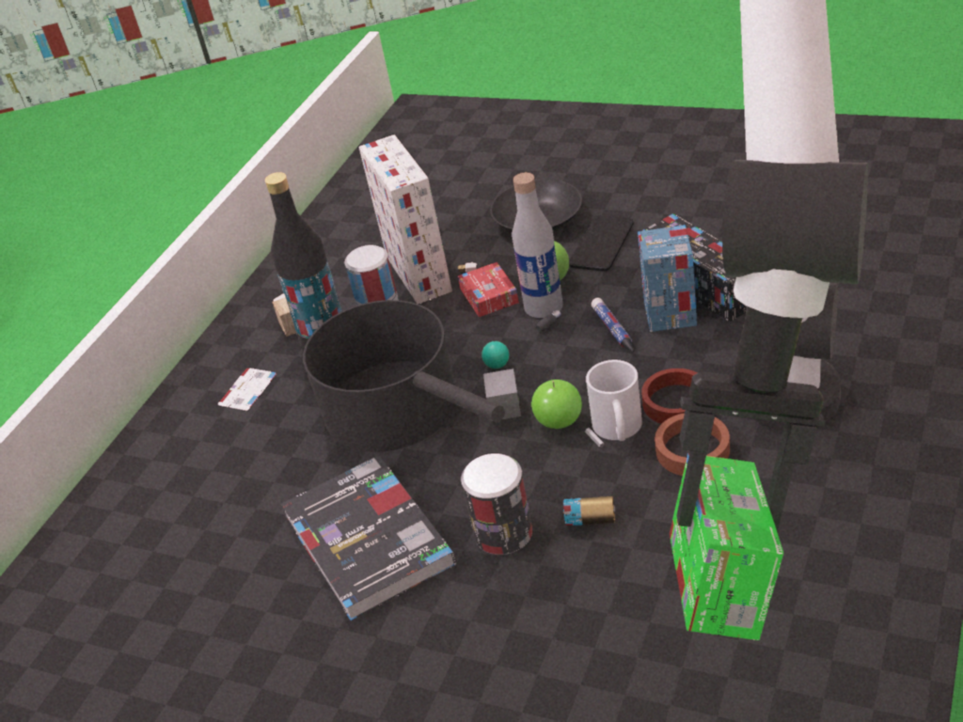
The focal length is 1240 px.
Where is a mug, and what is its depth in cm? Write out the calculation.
Location: (617, 406)
Endpoints: (610, 360), (618, 439)
Size in pixels = √((618 - 610)² + (439 - 360)²) = 79 px
Physical size ≈ 10.7 cm
Depth = focal length × physical size / size in pixels = 1240 × 10.7 / 79 = 167.9 cm
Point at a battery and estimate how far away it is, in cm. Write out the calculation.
Location: (589, 510)
Endpoints: (565, 512), (614, 509)
Size in pixels = √((614 - 565)² + (512 - 509)²) = 49 px
Physical size ≈ 6.2 cm
Depth = focal length × physical size / size in pixels = 1240 × 6.2 / 49 = 156.9 cm
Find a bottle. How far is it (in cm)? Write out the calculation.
Location: (300, 263)
Endpoints: (276, 266), (323, 251)
Size in pixels = √((323 - 276)² + (266 - 251)²) = 49 px
Physical size ≈ 7.2 cm
Depth = focal length × physical size / size in pixels = 1240 × 7.2 / 49 = 182.2 cm
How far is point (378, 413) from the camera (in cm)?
167.3
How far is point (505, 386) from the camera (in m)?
1.717
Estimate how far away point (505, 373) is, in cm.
173.9
